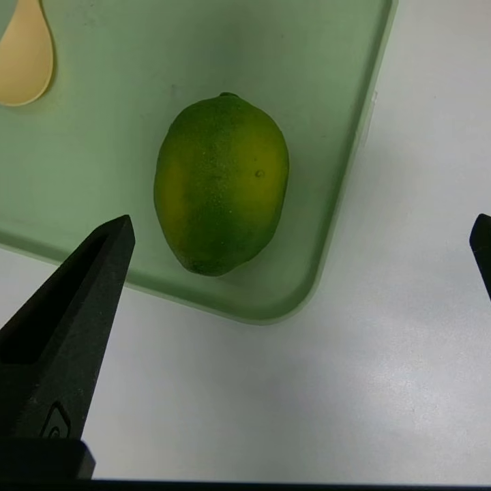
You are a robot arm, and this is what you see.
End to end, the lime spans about 82 mm.
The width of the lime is 58 mm.
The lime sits 185 mm from the camera.
